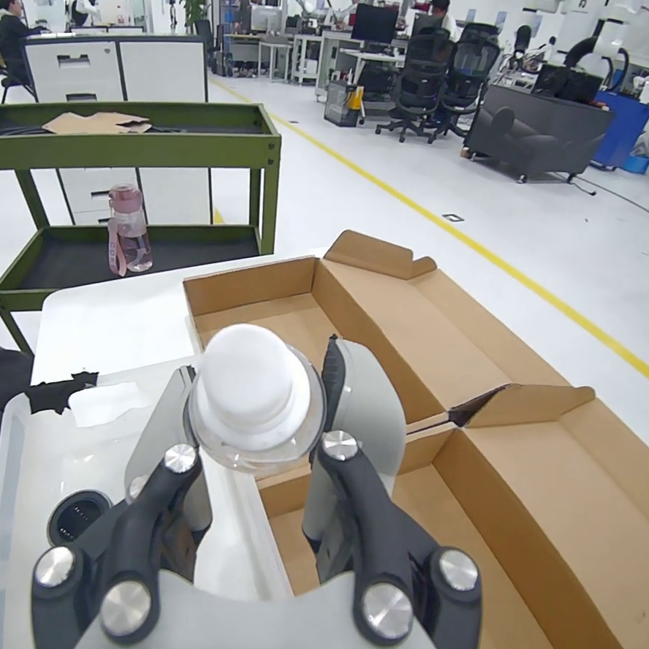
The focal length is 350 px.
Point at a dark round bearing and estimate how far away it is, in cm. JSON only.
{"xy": [78, 514], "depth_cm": 29.4}
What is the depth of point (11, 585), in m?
0.296
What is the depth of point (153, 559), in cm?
6.7
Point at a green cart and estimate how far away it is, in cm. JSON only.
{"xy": [109, 151], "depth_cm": 59.2}
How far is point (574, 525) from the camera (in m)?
0.286
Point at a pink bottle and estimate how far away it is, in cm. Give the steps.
Location: (130, 239)
Edge pixels: (108, 232), (146, 226)
Span in the image = sqrt((146 - 108)^2 + (232 - 226)^2) = 38 px
Actual span: about 9.7 cm
Distance = focal length * actual span / span in the image = 350 * 9.7 / 38 = 89.3 cm
